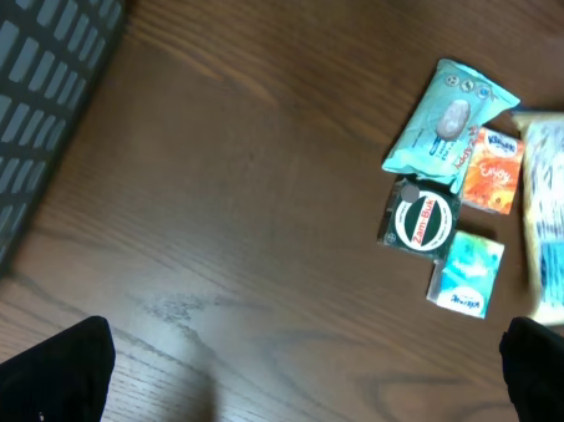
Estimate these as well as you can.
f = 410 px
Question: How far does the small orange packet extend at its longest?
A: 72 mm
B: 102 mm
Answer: A

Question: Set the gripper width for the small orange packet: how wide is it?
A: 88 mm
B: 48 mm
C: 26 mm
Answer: B

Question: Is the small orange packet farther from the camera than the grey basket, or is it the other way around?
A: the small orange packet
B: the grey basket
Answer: A

